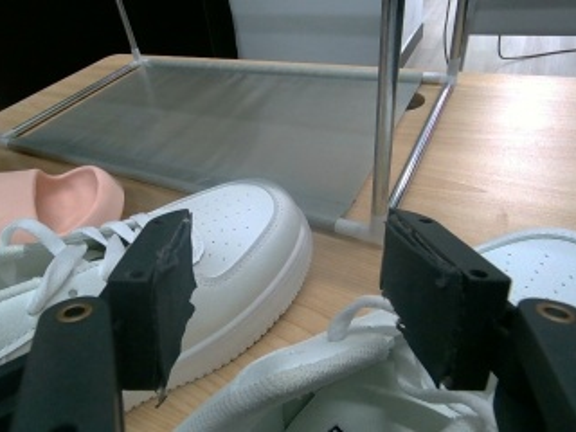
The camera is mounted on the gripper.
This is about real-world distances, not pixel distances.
distance the point at (8, 69) to the point at (404, 292): 1388 mm
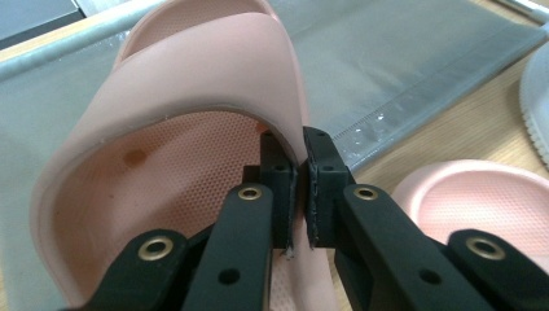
distance the point at (456, 293) to the point at (386, 280): 11 mm
